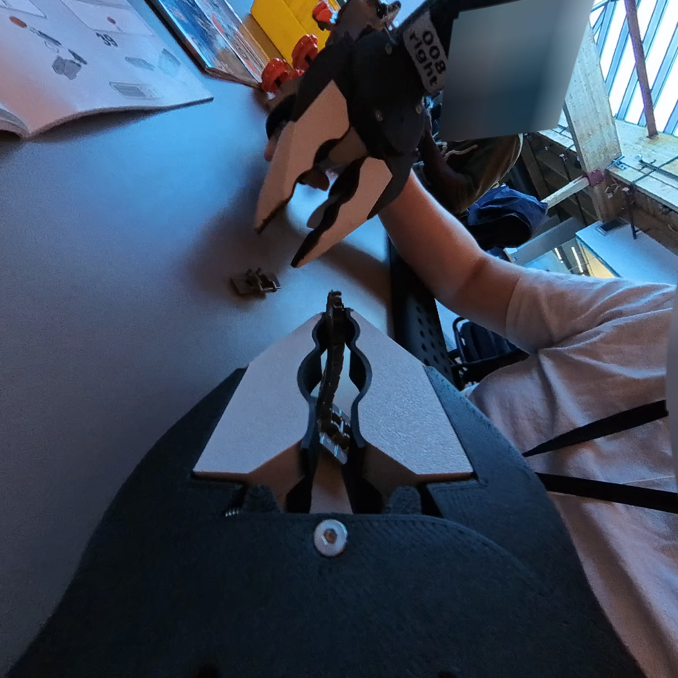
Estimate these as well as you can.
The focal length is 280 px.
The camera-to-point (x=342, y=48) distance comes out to 6.9in.
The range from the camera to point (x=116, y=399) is 4.1in.
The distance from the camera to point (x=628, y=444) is 10.5in.
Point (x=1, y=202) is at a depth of 4.1in.
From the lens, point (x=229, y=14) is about 14.6in away.
